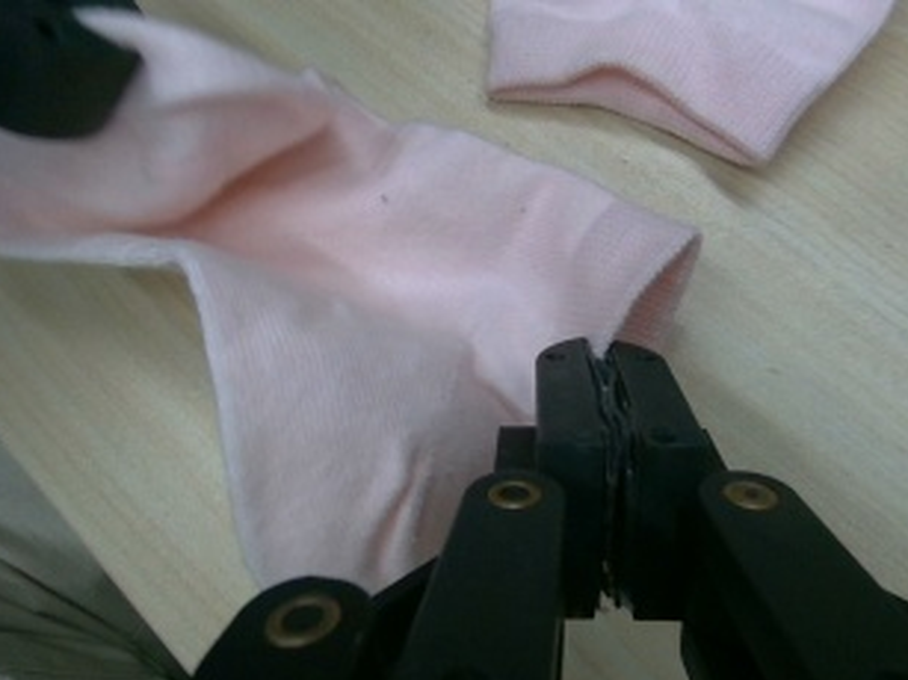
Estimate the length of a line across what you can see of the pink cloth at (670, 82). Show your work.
Real size ≈ 6.9 cm
Edges: (489, 82), (829, 82)
Size in the image = 829 - 489 = 340 px
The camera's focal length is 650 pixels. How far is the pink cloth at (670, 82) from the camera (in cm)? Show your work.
Depth = focal length · real size / size in the image = 650 · 6.9 / 340 = 13.2 cm
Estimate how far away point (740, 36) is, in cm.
12.4
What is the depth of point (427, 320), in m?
0.11
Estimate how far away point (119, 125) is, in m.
0.12
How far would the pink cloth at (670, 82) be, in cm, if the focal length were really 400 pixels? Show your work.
Depth = focal length · real size / size in the image = 400 · 6.9 / 340 = 8.1 cm
